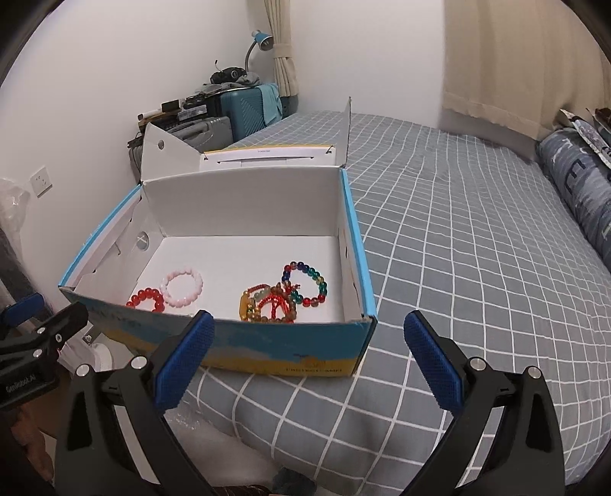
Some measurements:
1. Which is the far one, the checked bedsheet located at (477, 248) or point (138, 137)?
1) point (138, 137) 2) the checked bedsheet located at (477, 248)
1
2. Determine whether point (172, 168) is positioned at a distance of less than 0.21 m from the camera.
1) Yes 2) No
2
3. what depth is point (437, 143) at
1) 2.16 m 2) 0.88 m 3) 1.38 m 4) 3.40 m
2
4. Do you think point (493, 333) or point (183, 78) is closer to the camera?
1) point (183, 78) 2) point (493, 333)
2
